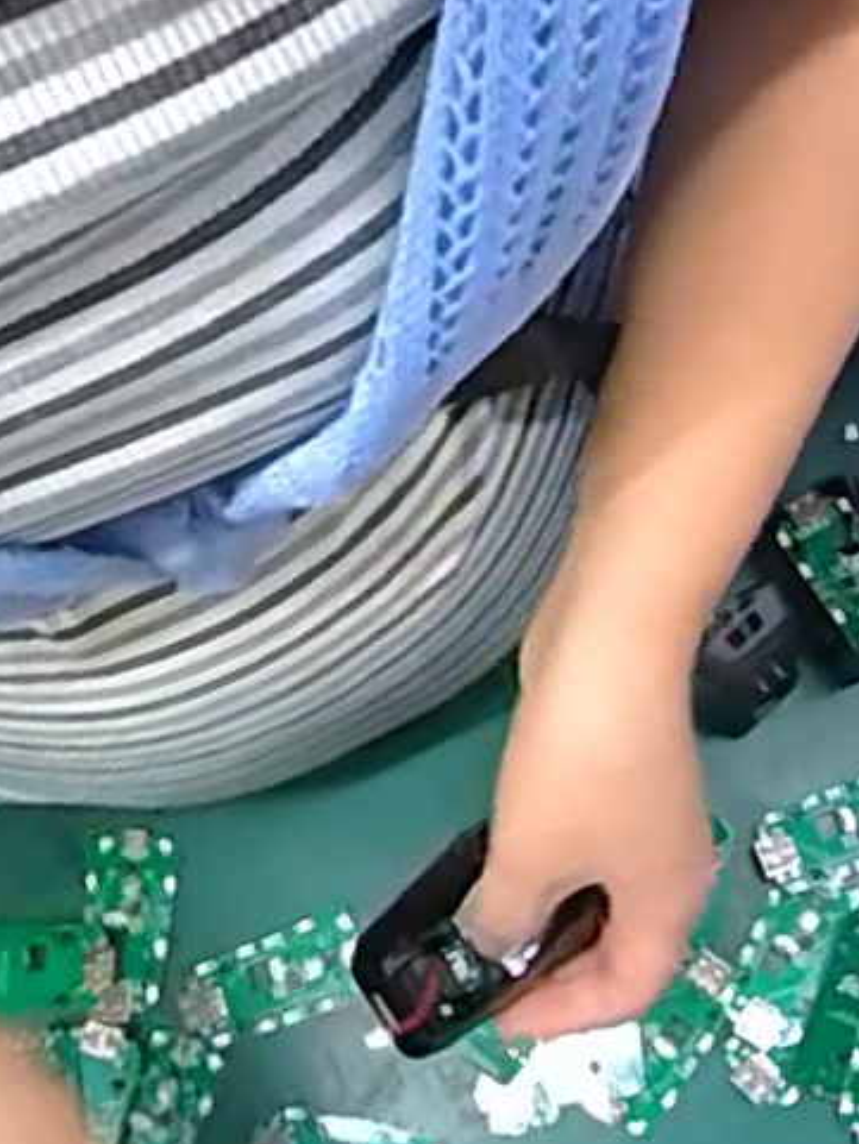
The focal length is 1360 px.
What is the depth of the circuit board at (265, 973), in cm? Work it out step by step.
Edge pixels: (174, 1007), (355, 939)
Actual span: about 6.7 cm
Span in the image = sqrt((355 - 174)^2 + (1007 - 939)^2) = 193 px
Depth = focal length * actual span / span in the image = 1360 * 6.7 / 193 = 47.2 cm
